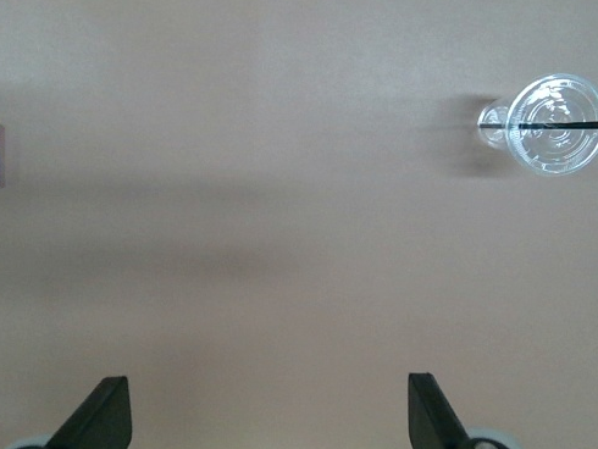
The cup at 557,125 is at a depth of 0.45 meters.
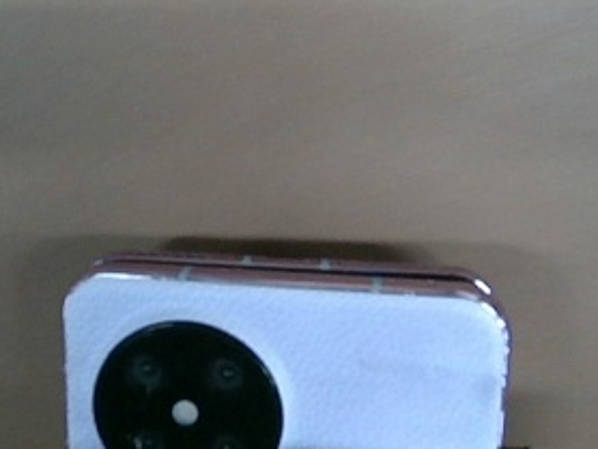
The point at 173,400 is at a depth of 0.14 meters.
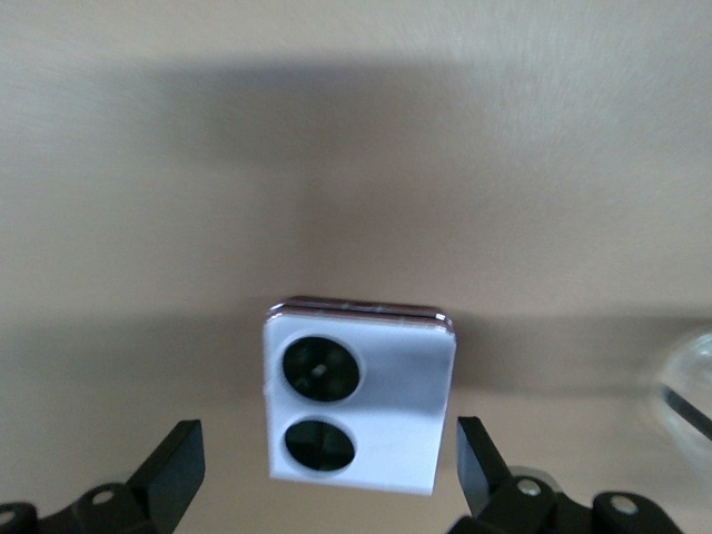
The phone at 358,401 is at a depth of 0.18 meters.
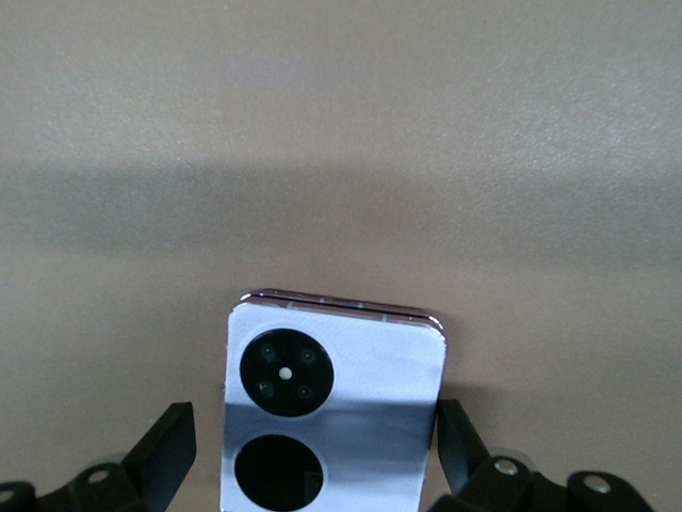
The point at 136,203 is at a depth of 0.15 meters.
